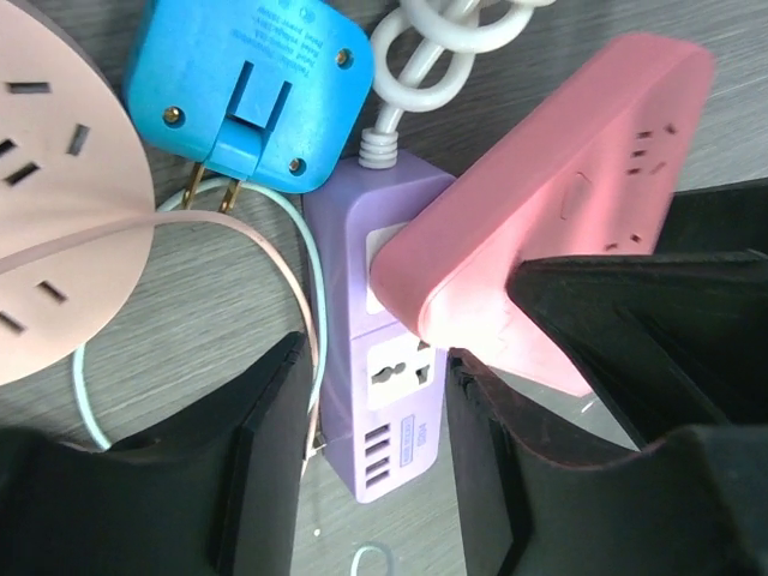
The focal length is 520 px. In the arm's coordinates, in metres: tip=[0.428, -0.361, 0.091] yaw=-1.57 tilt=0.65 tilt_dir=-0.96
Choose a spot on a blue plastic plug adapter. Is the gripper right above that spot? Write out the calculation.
Blue plastic plug adapter: pixel (250, 75)
Spot straight below the gripper: (303, 279)
Error right in the picture ≈ -0.012 m
Error up in the picture ≈ 0.071 m
Picture right, in the arm's axes = (cos(yaw), sin(yaw)) = (cos(-1.57), sin(-1.57)) = (0.001, -1.000)
Picture up, in the arm's axes = (-sin(yaw), cos(yaw)) = (1.000, 0.001)
Move = error right * picture right + error up * picture up = -0.012 * (0.001, -1.000) + 0.071 * (1.000, 0.001) = (0.071, 0.012) m
New position = tip + move = (0.428, -0.361) + (0.071, 0.012) = (0.499, -0.349) m
Distance to move = sqrt(0.071^2 + 0.012^2) = 0.072 m
Lined up (within 0.02 m)? 0.072 >= 0.02, so no
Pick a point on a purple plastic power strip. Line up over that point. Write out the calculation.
Purple plastic power strip: pixel (381, 401)
Spot straight below the gripper: (303, 279)
Error right in the picture ≈ 0.025 m
Error up in the picture ≈ -0.059 m
Picture right, in the arm's axes = (cos(yaw), sin(yaw)) = (cos(-1.57), sin(-1.57)) = (0.001, -1.000)
Picture up, in the arm's axes = (-sin(yaw), cos(yaw)) = (1.000, 0.001)
Move = error right * picture right + error up * picture up = 0.025 * (0.001, -1.000) + (-0.059) * (1.000, 0.001) = (-0.059, -0.025) m
New position = tip + move = (0.428, -0.361) + (-0.059, -0.025) = (0.369, -0.386) m
Distance to move = sqrt((-0.059)^2 + (-0.025)^2) = 0.064 m
Lined up to begin with (within 0.02 m)? 0.064 >= 0.02, so no
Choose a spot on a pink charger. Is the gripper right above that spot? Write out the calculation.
Pink charger: pixel (564, 192)
Spot straight below the gripper: (303, 279)
Error right in the picture ≈ 0.069 m
Error up in the picture ≈ 0.036 m
Picture right, in the arm's axes = (cos(yaw), sin(yaw)) = (cos(-1.57), sin(-1.57)) = (0.001, -1.000)
Picture up, in the arm's axes = (-sin(yaw), cos(yaw)) = (1.000, 0.001)
Move = error right * picture right + error up * picture up = 0.069 * (0.001, -1.000) + 0.036 * (1.000, 0.001) = (0.036, -0.069) m
New position = tip + move = (0.428, -0.361) + (0.036, -0.069) = (0.464, -0.430) m
Distance to move = sqrt(0.036^2 + (-0.069)^2) = 0.078 m
Lined up (within 0.02 m)? 0.078 >= 0.02, so no
